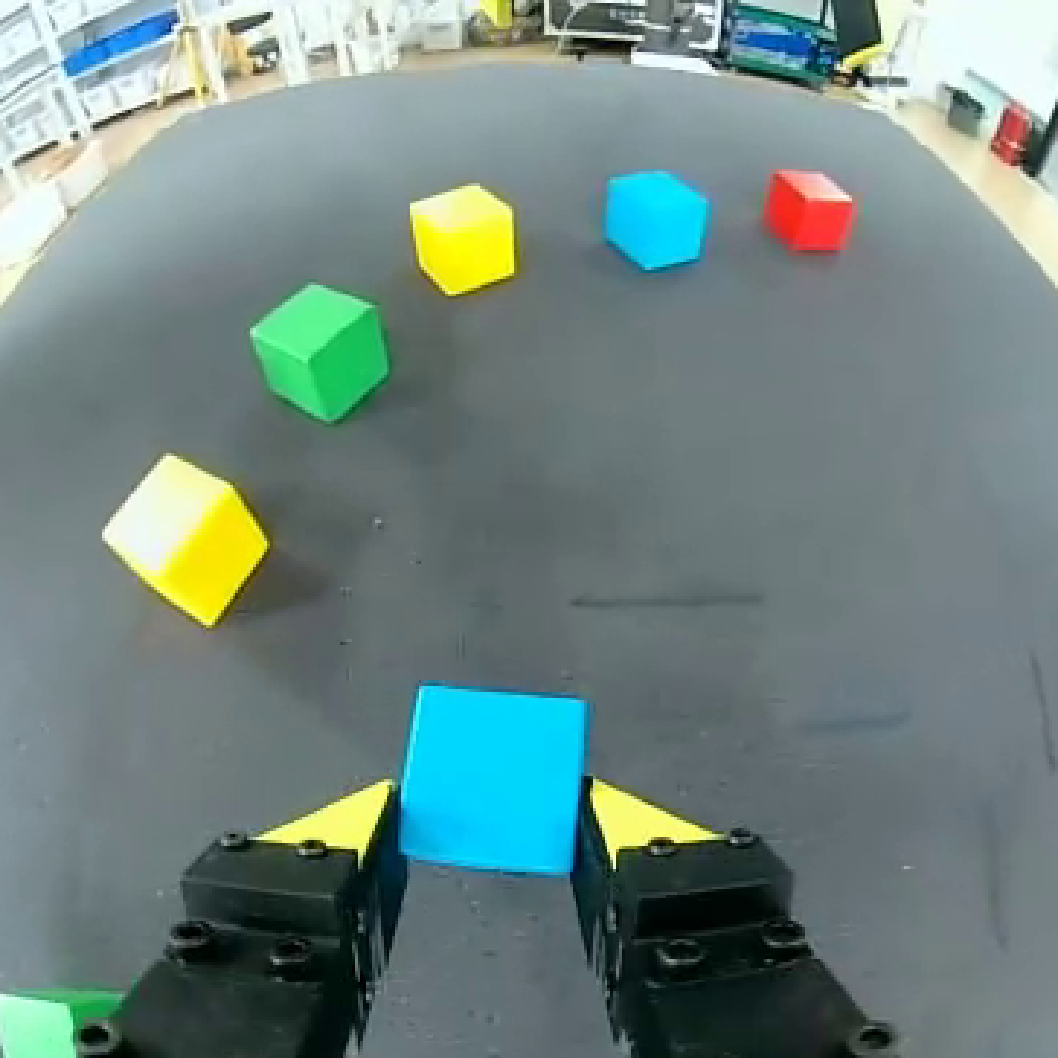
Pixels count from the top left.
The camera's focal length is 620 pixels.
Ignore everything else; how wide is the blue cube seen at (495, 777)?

Approximately 30mm

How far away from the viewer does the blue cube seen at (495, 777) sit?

Approximately 99mm

